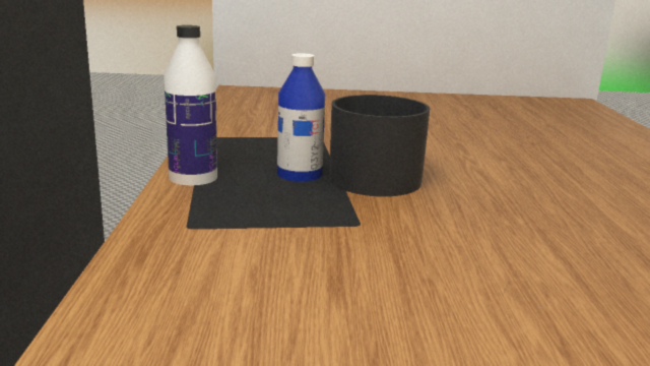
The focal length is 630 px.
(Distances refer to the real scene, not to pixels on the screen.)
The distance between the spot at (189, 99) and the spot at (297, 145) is 157 millimeters.
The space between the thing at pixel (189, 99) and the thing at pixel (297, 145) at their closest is 85 millimeters.
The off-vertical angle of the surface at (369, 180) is 1°.
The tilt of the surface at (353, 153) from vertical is 1°.
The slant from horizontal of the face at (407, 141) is 89°.
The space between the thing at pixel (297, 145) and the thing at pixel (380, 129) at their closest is 10 millimeters.
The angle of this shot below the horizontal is 20°.
